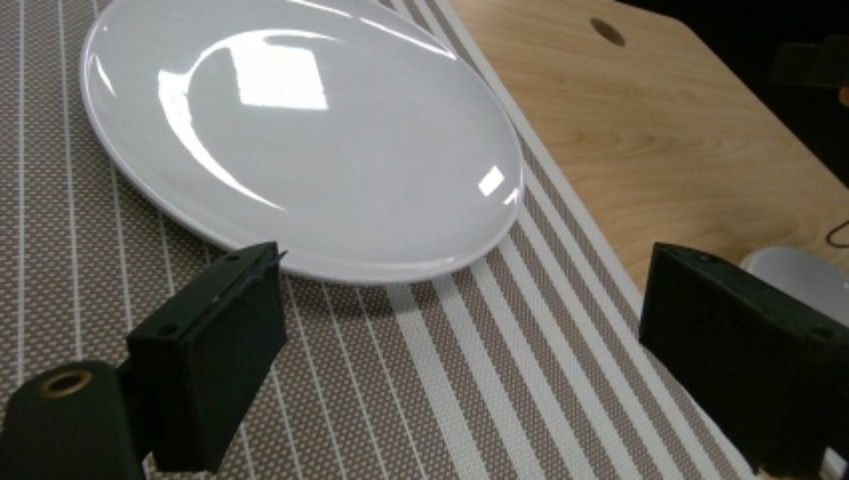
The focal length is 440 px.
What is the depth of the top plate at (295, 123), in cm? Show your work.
True size: about 19.0 cm
Edge pixels: (101, 142), (517, 142)
Apparent size = 517 - 101 = 416 px
Depth = focal length * true size / apparent size = 440 * 19.0 / 416 = 20.1 cm
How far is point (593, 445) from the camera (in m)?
0.18
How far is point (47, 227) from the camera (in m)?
0.14
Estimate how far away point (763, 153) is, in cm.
46.5
